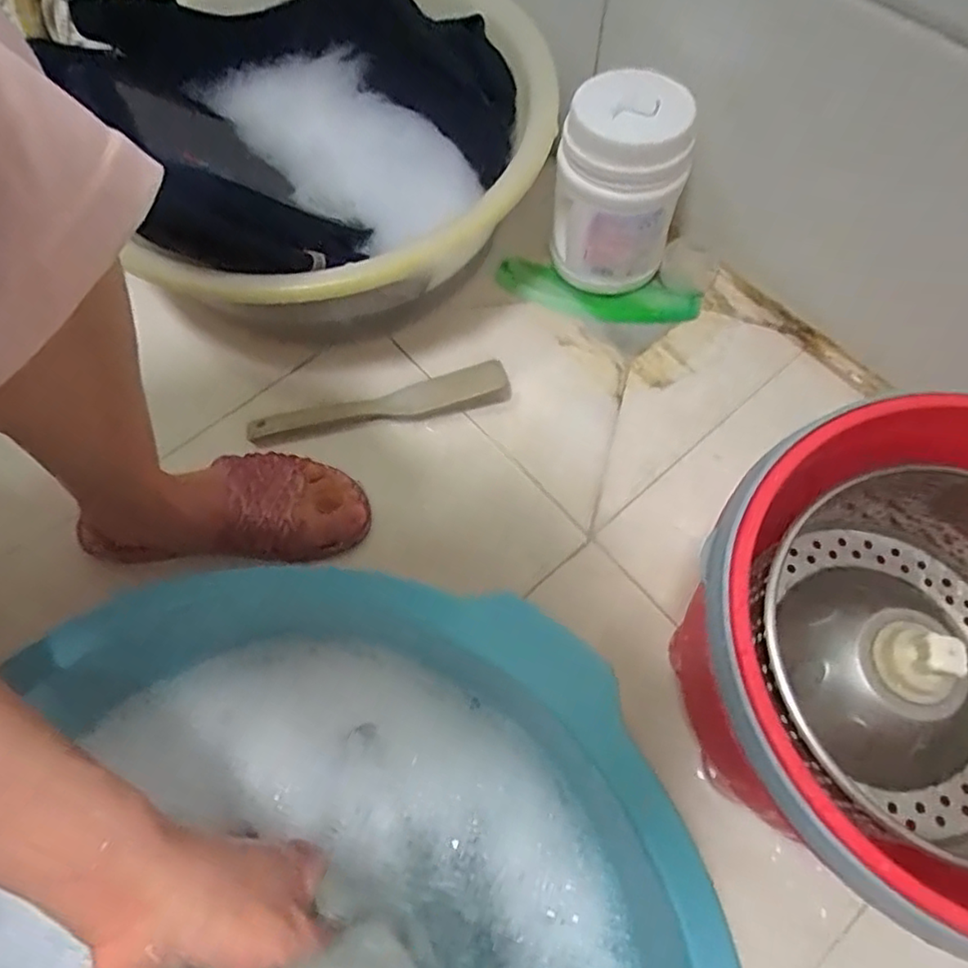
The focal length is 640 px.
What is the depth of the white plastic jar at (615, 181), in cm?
56.5
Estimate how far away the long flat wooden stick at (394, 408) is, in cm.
56.9
